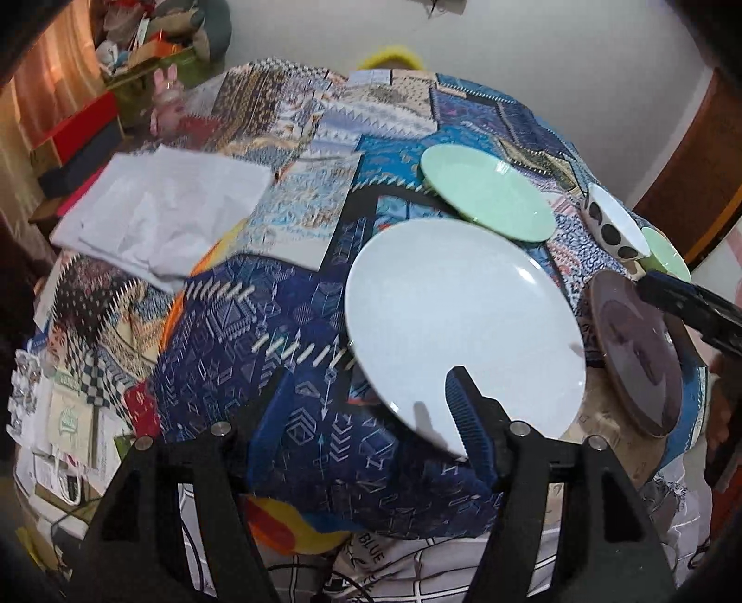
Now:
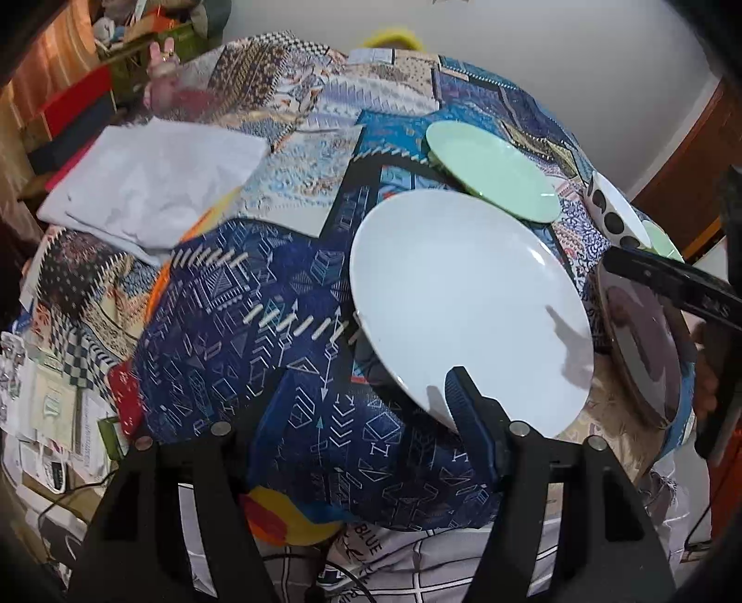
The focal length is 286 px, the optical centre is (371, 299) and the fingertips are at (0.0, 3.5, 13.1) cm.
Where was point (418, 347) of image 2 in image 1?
[408, 371]
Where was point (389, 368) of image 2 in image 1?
[379, 391]
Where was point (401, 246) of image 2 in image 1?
[395, 276]
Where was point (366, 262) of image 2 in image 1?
[360, 291]
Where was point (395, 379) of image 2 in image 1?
[385, 401]
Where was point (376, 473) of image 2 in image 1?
[373, 485]
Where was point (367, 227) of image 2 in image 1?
[362, 259]
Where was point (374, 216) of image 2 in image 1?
[370, 247]
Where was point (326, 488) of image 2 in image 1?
[329, 499]
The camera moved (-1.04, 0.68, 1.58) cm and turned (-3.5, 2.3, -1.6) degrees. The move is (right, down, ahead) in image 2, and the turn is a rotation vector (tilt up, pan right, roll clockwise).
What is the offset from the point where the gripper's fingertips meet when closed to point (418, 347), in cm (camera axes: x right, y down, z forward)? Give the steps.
Same point in image 1: (408, 371)
Lens distortion: small
With the camera's turn undone = (408, 371) rotated by (3.5, -2.3, 1.6) degrees = (394, 353)
Parallax in x = 394 − 418 = -24 px
Pixels from centre = 394 − 371 = 23 px
Depth = (focal length × move right − pixels from centre × move ahead) / parallax = (286 × (-1.04) − 23 × 1.58) / (-24) = (-297.44 − 36.34) / (-24) = -333.78 / (-24) = 13.9 cm
Right of the camera = (x − centre x) × depth / focal length = (418 − 371) × 13.9 / 286 = 2.3 cm
Down from the camera = (y − centre y) × depth / focal length = (347 − 299) × 13.9 / 286 = 2.3 cm
From the fingertips = (right, down, depth) − fingertips = (2.3, 2.3, 13.9) − (0.0, 3.5, 13.1) = (2.3, -1.2, 0.8) cm
Between the fingers? maybe
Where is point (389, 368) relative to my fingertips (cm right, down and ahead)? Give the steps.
Same point in image 1: (379, 391)
Lens distortion: small
With the camera's turn undone = (379, 391) rotated by (3.5, -2.3, 1.6) degrees = (365, 372)
Parallax in x = 365 − 389 = -24 px
Pixels from centre = 365 − 371 = -6 px
Depth = (focal length × move right − pixels from centre × move ahead) / parallax = (286 × (-1.04) − (-6) × 1.58) / (-24) = (-297.44 − (-9.48)) / (-24) = -287.96 / (-24) = 12.0 cm
Right of the camera = (x − centre x) × depth / focal length = (389 − 371) × 12.0 / 286 = 0.8 cm
Down from the camera = (y − centre y) × depth / focal length = (368 − 299) × 12.0 / 286 = 2.9 cm
From the fingertips = (right, down, depth) − fingertips = (0.8, 2.9, 12.0) − (0.0, 3.5, 13.1) = (0.8, -0.6, -1.1) cm
Between the fingers? yes
